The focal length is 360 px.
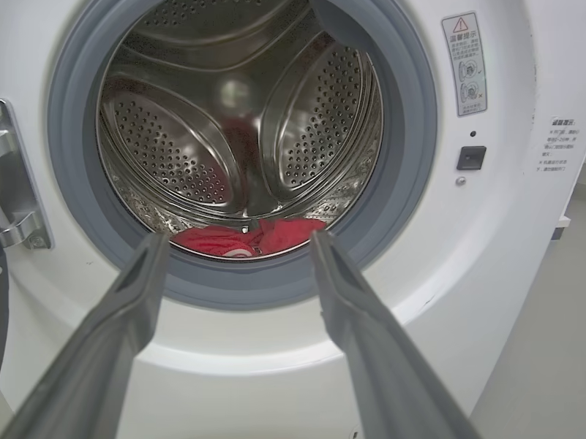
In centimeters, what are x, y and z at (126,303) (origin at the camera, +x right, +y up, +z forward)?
(-3.8, -2.0, 7.9)

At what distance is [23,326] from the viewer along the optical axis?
0.35 metres

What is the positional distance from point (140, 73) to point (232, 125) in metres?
0.18

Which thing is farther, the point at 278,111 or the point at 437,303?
the point at 278,111

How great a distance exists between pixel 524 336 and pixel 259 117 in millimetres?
717

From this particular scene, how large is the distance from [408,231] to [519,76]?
6.40 inches

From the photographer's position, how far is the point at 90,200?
1.041 ft

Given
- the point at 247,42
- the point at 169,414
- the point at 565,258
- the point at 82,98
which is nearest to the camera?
the point at 82,98

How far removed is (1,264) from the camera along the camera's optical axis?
0.895ft

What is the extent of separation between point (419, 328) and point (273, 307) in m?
0.16

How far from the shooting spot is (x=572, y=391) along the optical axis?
2.283 ft

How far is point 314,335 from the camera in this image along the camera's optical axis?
43.4 cm

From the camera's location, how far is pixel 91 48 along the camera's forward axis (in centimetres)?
25.9

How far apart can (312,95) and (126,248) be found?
1.536 ft

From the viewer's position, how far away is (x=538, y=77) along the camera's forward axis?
304 mm

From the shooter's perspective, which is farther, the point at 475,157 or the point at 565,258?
the point at 565,258

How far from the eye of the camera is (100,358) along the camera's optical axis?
0.07m

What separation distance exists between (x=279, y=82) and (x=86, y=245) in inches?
17.93

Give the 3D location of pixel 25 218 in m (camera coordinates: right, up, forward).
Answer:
(-0.241, 0.001, 0.299)

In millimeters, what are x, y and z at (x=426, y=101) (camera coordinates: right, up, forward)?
(112, 99, 320)

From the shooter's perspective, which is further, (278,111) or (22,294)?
(278,111)

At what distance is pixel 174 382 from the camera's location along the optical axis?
418 mm

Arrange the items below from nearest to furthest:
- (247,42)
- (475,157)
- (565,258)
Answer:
1. (475,157)
2. (247,42)
3. (565,258)
